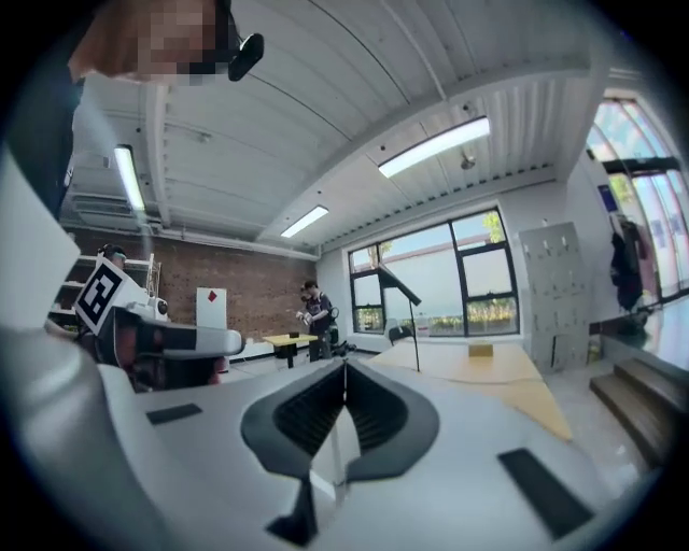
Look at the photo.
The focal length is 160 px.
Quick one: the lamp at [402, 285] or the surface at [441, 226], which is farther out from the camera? surface at [441, 226]
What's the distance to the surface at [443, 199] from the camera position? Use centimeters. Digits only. 246.4
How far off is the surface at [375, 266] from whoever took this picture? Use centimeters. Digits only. 382.3
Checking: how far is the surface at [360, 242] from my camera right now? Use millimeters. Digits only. 3839
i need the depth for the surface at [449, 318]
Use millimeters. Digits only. 2659
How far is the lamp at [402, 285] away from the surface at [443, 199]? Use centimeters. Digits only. 261.0
